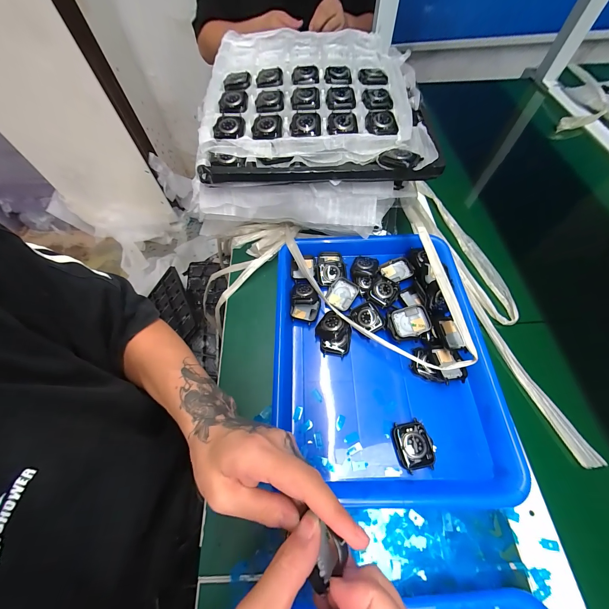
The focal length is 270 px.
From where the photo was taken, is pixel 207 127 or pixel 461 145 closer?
pixel 207 127

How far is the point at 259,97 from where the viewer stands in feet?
1.204

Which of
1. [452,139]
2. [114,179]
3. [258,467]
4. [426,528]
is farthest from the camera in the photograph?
[114,179]

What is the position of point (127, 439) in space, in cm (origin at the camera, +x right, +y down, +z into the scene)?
(-17.2, 13.2, 26.1)

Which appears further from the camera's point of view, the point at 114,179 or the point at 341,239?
the point at 114,179

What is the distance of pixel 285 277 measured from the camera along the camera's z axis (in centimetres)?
39.6

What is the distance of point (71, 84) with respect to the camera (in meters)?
0.927

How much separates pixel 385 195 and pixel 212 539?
1.425 ft

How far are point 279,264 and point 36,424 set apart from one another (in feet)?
0.992

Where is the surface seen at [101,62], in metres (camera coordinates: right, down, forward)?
(-0.685, -0.815, 0.901)

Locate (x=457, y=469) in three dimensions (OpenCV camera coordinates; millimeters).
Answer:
(160, 172, 279)

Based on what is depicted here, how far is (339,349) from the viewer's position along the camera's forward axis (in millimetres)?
339

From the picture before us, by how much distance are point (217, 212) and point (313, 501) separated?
33.4 centimetres

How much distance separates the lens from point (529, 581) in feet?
0.784

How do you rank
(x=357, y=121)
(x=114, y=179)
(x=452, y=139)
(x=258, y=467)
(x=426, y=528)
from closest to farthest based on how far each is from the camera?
(x=258, y=467) → (x=426, y=528) → (x=357, y=121) → (x=452, y=139) → (x=114, y=179)

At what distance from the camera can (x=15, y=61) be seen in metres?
0.871

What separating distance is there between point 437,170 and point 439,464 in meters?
0.338

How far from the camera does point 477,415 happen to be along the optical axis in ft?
0.965

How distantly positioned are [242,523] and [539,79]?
1060 mm

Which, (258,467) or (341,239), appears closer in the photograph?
(258,467)

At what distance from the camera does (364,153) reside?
332 millimetres

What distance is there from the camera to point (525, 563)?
24.4cm

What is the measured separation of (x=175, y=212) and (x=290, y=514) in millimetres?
1473
